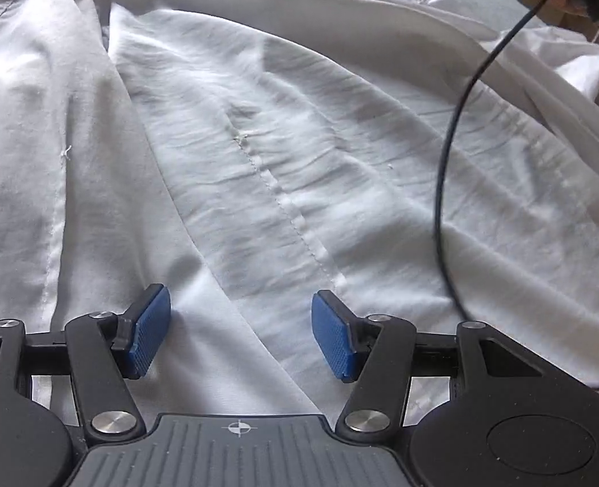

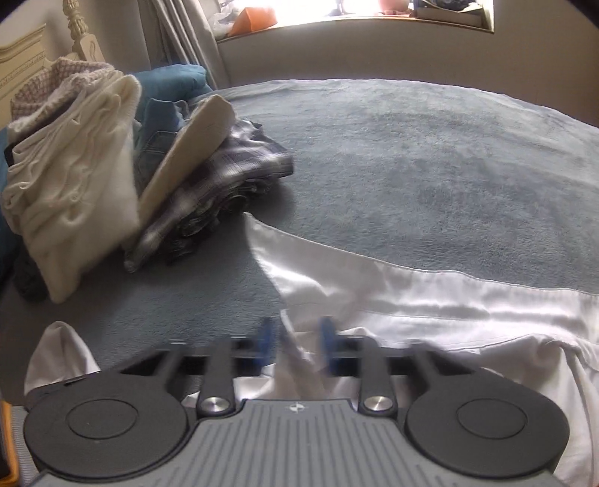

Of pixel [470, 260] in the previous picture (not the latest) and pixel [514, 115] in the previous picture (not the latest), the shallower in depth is pixel [470, 260] in the previous picture (not the latest).
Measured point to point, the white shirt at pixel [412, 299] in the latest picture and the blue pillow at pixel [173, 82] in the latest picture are 79 centimetres apart.
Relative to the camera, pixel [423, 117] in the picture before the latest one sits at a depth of 27 centimetres.
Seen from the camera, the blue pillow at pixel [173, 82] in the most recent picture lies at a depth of 61 centimetres.
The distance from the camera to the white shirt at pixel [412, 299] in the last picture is 20 centimetres.
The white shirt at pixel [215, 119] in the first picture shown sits 21 centimetres from the camera.
